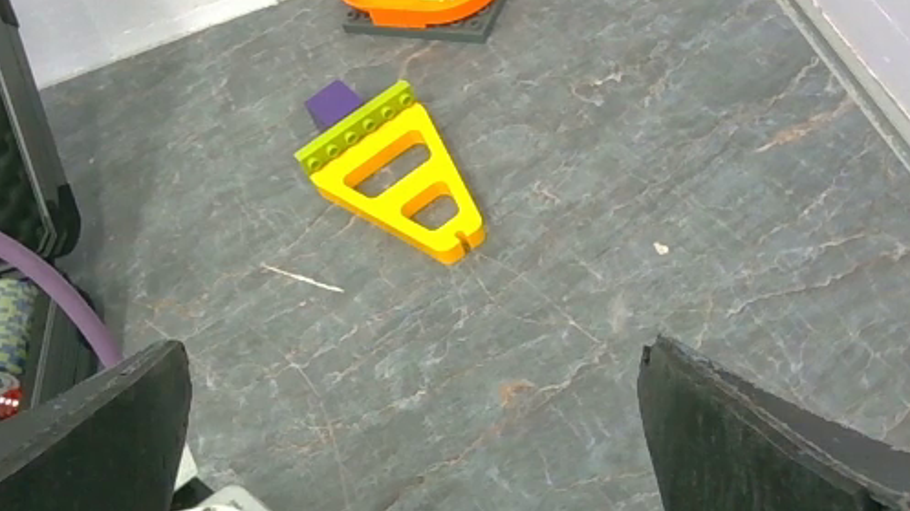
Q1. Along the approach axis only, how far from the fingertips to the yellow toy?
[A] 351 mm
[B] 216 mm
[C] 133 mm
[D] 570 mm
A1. A

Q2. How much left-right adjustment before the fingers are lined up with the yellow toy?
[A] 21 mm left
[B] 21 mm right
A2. A

